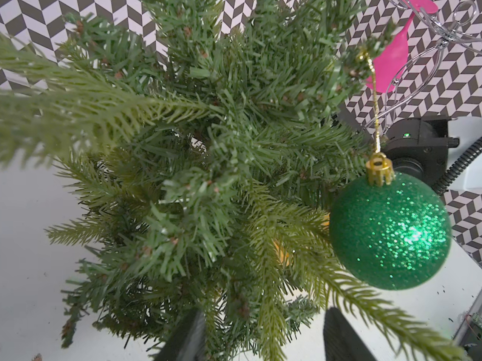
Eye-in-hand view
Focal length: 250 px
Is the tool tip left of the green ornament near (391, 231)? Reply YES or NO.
YES.
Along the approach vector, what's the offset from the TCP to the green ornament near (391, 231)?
3.5 centimetres.
